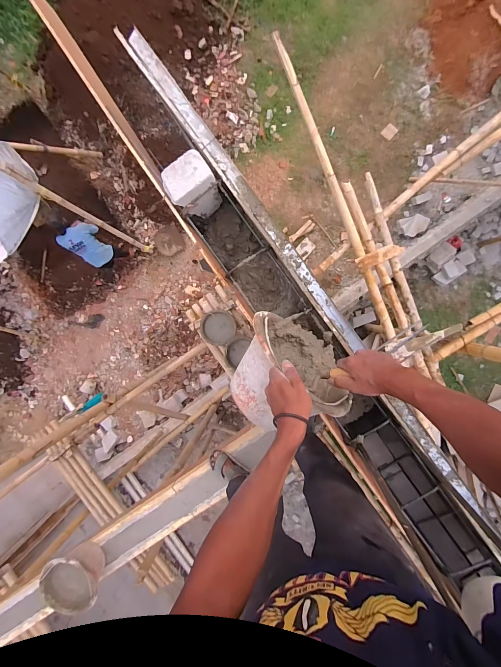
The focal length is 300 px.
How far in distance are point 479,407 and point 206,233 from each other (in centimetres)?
76.6

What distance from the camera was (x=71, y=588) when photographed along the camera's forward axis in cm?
136.3

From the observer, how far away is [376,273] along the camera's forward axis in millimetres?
2193

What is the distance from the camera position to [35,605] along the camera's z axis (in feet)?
5.298

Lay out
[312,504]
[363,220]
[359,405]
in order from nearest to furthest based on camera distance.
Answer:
1. [312,504]
2. [359,405]
3. [363,220]

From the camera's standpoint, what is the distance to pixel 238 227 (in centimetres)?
86.2

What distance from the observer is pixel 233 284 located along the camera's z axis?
765mm

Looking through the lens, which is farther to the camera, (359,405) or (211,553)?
(359,405)

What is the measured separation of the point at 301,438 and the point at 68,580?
62.38 inches

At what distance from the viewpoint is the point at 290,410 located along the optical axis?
0.453m

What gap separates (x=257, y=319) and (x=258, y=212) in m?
0.276

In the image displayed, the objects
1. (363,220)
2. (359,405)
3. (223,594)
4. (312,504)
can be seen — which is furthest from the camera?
(363,220)

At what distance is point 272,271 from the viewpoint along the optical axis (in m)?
0.862

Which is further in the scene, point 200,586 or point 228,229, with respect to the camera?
point 228,229

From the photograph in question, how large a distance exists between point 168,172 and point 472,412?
726mm

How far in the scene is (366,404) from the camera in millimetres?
906

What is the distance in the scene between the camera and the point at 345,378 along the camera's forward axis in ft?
1.785

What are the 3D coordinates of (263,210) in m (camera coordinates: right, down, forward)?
(0.030, -0.287, 0.706)

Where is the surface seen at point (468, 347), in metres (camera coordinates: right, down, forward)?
(1.647, 0.101, 2.277)

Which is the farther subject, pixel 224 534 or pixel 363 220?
pixel 363 220

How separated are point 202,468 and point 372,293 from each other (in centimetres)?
167.5

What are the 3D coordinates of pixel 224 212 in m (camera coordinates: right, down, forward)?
(-0.073, -0.351, 0.874)

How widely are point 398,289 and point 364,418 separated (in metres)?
1.625
